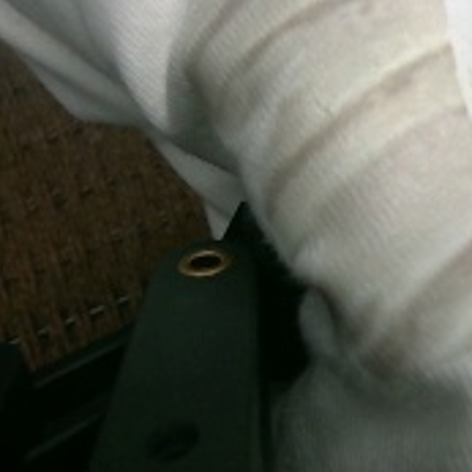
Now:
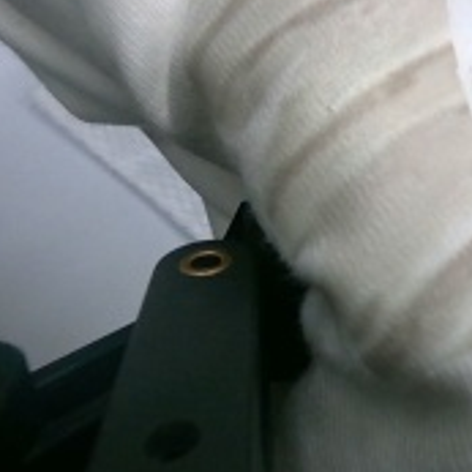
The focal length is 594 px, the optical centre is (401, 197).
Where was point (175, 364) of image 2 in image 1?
on the gripper
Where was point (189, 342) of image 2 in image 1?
on the gripper
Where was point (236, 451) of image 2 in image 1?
on the gripper
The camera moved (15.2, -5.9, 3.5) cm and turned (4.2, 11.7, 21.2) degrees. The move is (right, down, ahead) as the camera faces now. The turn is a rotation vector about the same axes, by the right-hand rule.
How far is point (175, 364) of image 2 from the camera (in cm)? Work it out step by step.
In image 1: it moves with the camera, so can't triangulate
Depth: about 6.0 cm
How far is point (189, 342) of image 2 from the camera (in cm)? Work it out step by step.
In image 1: it moves with the camera, so can't triangulate
Depth: about 6.3 cm
